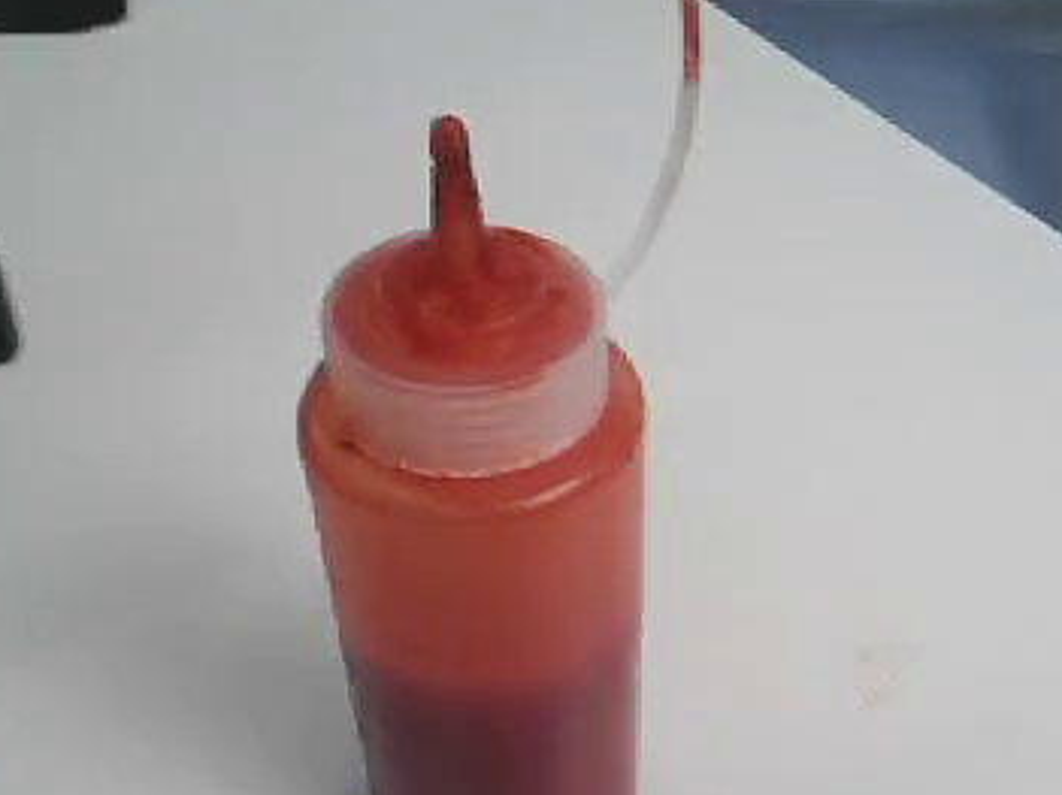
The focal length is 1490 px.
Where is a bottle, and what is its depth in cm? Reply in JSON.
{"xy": [470, 412], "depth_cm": 26.7}
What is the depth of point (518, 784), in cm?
35.2
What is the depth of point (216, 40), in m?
0.732
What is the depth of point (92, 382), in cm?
55.8
